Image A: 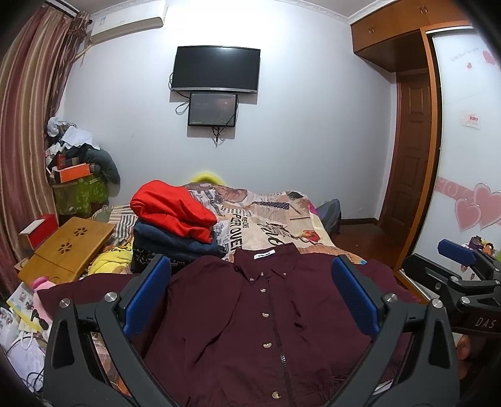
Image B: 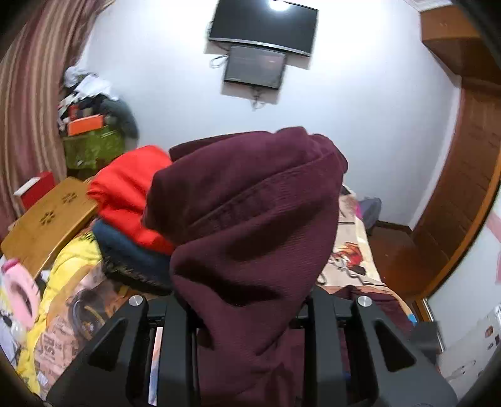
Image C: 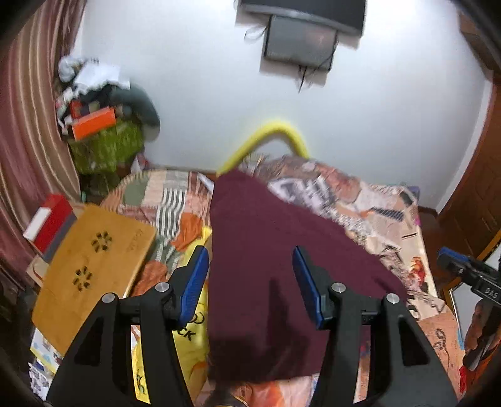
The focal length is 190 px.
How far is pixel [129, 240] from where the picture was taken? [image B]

about 0.246 m

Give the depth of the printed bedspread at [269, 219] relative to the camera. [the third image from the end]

about 0.918 m

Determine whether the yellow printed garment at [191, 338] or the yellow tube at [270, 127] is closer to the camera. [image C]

the yellow printed garment

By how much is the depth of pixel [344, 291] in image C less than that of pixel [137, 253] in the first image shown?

0.392 m

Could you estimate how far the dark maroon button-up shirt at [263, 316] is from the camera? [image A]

about 0.323 m

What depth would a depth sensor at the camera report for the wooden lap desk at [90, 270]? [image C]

about 0.373 m

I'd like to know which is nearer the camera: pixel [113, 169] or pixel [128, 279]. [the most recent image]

pixel [128, 279]

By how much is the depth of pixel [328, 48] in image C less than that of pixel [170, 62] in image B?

0.331 m

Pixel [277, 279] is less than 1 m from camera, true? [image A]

yes

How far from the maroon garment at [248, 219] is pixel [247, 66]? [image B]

about 1.344 m

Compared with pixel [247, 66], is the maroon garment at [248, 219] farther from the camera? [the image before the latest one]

no

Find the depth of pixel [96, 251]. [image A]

about 0.583 m

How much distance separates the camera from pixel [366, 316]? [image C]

about 0.061 m

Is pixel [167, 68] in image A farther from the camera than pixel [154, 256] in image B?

yes

